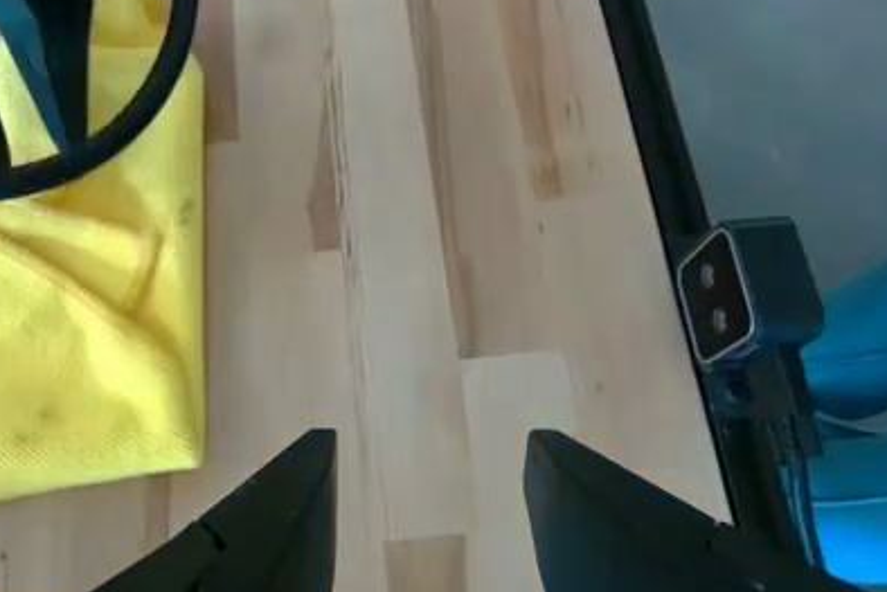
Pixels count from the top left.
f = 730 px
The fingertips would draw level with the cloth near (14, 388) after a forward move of 17.0 centimetres.
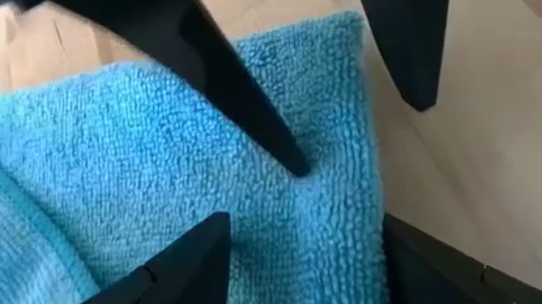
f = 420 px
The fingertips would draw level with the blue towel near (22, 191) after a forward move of 3.3 centimetres.
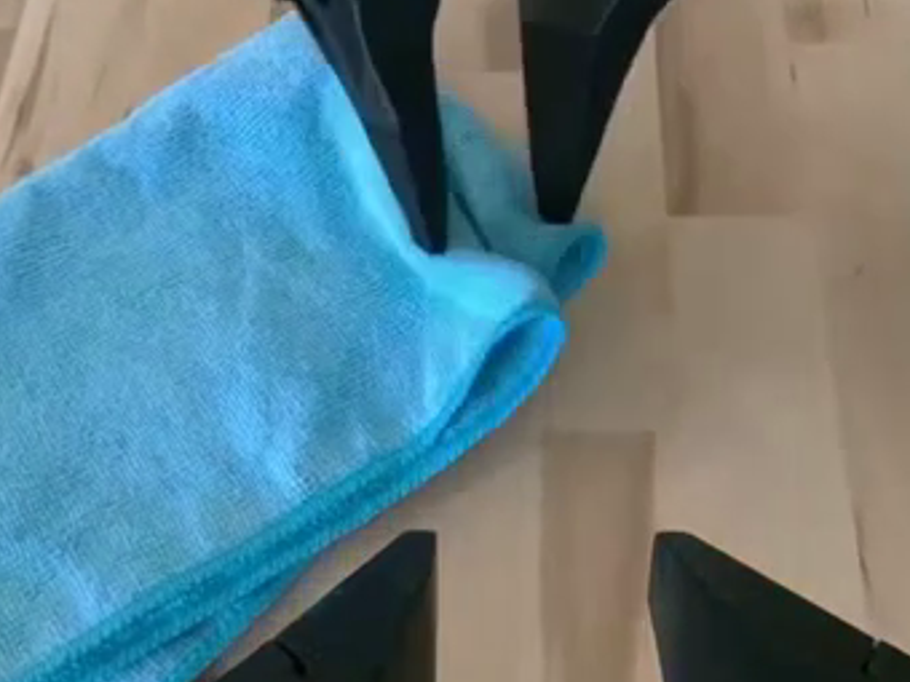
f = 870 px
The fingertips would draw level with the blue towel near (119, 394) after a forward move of 13.2 centimetres.
